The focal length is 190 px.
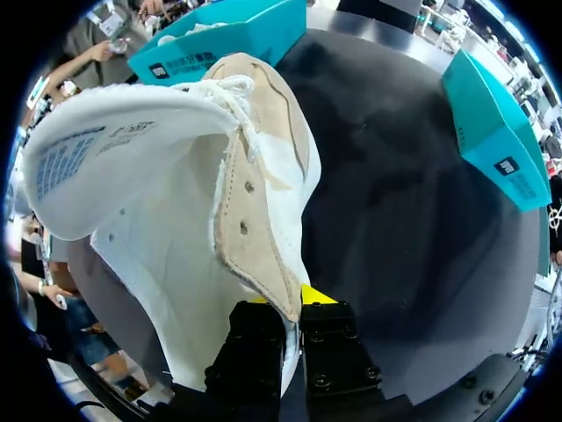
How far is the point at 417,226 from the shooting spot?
22.3 centimetres

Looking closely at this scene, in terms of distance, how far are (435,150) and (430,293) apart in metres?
0.239

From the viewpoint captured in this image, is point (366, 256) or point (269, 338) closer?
point (269, 338)

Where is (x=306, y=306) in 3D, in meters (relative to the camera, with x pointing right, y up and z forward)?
(0.007, -0.046, 0.086)

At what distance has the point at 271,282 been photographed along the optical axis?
0.236ft

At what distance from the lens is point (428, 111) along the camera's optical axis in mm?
257

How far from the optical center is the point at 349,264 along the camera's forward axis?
221mm

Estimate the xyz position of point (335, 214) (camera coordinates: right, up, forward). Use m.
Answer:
(0.053, 0.003, 0.232)

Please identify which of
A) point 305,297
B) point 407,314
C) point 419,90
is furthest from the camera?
point 419,90

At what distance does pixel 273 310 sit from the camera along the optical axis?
0.275 ft

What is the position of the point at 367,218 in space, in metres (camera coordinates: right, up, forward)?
(0.097, -0.003, 0.229)

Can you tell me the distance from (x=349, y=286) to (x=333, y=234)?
0.070 metres

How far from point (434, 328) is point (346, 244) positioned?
8.64 inches

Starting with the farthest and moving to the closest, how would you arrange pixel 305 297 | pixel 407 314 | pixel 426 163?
pixel 426 163 → pixel 407 314 → pixel 305 297

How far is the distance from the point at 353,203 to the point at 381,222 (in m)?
0.047

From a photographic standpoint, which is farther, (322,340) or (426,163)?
(426,163)

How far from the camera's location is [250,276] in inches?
2.49

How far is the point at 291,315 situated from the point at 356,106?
314 millimetres

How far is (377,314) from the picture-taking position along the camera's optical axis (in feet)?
0.676

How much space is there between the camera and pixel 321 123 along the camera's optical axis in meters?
0.257

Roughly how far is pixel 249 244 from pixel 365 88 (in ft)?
1.171

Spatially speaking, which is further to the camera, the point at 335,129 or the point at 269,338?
the point at 335,129

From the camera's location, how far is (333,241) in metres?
0.227
